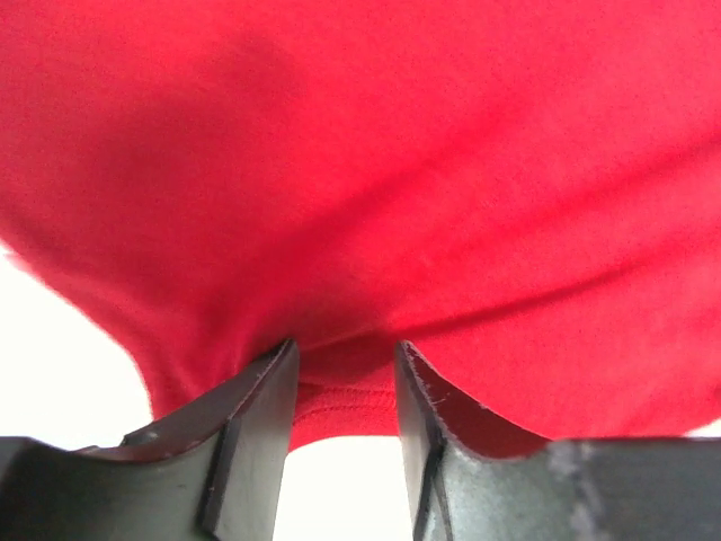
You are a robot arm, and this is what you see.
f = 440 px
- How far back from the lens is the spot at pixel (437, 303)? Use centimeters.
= 15.6
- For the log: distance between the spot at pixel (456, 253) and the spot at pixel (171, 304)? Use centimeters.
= 9.3
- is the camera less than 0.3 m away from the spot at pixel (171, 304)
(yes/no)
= yes
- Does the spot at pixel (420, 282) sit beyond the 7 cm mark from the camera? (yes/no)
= yes
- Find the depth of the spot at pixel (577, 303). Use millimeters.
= 173
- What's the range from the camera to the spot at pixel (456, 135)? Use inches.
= 5.3
